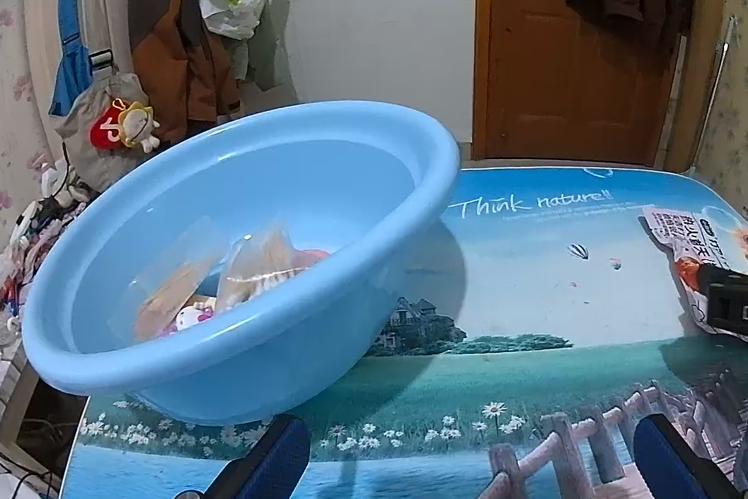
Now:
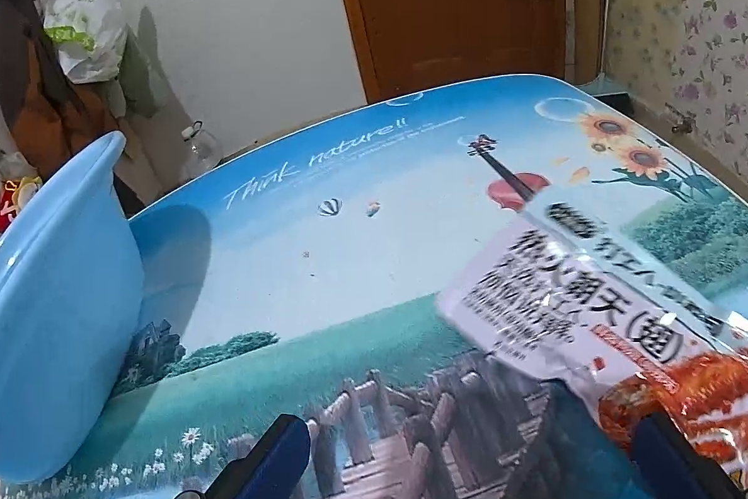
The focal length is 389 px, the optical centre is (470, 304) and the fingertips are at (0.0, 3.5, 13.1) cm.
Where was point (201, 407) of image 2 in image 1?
[503, 386]
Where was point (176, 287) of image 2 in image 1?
[425, 272]
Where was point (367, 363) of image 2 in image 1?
[650, 375]
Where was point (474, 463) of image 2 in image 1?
[719, 444]
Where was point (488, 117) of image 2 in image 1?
[670, 210]
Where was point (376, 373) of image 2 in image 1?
[655, 382]
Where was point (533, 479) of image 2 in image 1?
[746, 456]
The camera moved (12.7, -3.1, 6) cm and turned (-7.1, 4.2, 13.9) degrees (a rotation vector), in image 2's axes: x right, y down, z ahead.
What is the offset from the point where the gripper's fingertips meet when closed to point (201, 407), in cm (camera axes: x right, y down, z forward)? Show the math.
Match in image 1: (503, 386)
Lens distortion: too large to triangulate
Estimated depth ≈ 13.7 cm
Right of the camera ≈ -11.9 cm
Down from the camera ≈ 4.6 cm
From the fingertips = (right, down, depth) - fingertips = (-11.9, 4.6, 13.7) - (0.0, 3.5, 13.1) = (-11.9, 1.1, 0.6) cm
Is that point where the fingertips would close? no
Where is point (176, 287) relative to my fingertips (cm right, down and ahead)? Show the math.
Match in image 1: (425, 272)
Lens distortion: too large to triangulate
Estimated depth ≈ 18.8 cm
Right of the camera ≈ -18.0 cm
Down from the camera ≈ -1.0 cm
From the fingertips = (right, down, depth) - fingertips = (-18.0, -1.0, 18.8) - (0.0, 3.5, 13.1) = (-18.0, -4.5, 5.7) cm
Is that point where the fingertips would close? no
